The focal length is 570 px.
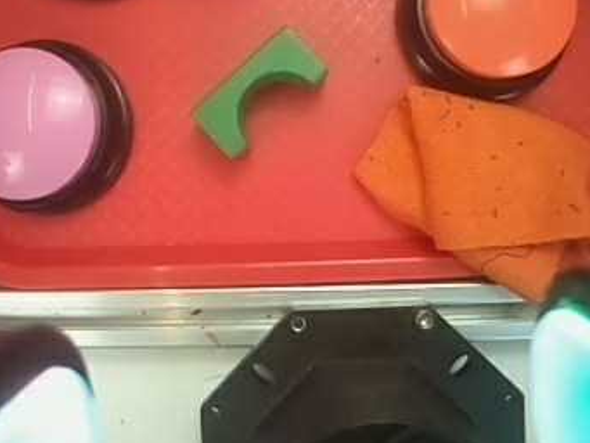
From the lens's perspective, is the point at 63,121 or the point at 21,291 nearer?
the point at 63,121

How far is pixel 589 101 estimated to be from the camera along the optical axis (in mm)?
282

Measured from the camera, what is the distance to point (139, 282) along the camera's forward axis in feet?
0.917

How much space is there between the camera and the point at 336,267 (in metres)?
0.278

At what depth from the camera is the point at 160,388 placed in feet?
0.967

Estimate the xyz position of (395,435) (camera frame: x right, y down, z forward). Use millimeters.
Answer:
(34, 72, 198)

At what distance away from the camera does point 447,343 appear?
275 millimetres

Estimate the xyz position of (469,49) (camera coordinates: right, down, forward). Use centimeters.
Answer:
(7.9, -7.7, 24.9)

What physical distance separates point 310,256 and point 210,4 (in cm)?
13.6

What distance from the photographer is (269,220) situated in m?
0.287

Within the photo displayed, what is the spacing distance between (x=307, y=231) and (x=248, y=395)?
82 millimetres

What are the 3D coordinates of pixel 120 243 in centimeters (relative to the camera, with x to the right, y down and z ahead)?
(-8.7, 1.1, 28.9)

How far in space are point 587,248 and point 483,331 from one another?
6.5cm

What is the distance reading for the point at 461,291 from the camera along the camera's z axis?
28.4cm

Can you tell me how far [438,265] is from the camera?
27.7 cm

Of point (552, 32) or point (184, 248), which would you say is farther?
point (184, 248)

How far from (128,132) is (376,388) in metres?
0.166

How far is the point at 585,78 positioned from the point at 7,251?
306 millimetres

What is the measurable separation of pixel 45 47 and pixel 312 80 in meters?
0.128

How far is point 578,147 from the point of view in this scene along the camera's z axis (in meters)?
0.277
